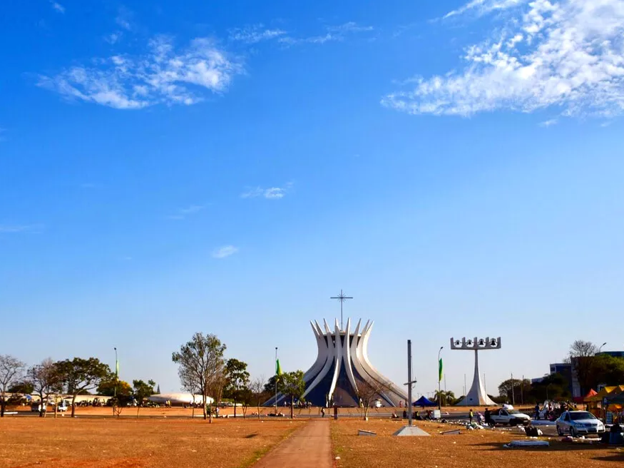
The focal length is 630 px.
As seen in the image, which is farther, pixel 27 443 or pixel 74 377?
pixel 74 377

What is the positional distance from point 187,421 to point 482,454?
37.9 m

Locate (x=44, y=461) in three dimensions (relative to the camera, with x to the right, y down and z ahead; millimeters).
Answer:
(-7590, 6475, 17454)

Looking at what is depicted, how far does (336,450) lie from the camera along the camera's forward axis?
23.1 meters

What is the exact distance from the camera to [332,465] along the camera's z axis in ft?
58.4

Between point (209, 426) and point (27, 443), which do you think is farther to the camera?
point (209, 426)

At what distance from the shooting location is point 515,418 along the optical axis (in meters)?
43.6

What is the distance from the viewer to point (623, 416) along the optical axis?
140 ft

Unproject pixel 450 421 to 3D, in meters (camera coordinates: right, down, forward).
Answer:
(11.70, 15.91, 53.03)

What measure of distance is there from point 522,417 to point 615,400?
28.3 feet

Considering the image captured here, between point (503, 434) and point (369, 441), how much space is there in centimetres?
900

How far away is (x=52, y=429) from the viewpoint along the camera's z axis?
34.7 m

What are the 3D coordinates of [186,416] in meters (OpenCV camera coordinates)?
(-13.51, 19.71, 66.58)

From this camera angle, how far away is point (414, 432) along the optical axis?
1301 inches

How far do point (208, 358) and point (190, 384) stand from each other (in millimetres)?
6448

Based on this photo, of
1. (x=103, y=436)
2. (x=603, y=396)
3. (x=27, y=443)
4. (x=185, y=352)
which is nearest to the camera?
(x=27, y=443)

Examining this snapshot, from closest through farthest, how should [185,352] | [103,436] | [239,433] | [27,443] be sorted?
[27,443], [103,436], [239,433], [185,352]

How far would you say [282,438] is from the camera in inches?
1219

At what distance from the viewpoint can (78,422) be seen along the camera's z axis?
46.5 metres

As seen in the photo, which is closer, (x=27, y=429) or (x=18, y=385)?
(x=27, y=429)

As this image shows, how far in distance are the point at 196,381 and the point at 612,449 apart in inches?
1814

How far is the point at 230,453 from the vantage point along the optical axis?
21702 millimetres

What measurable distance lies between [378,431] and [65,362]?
42.9m
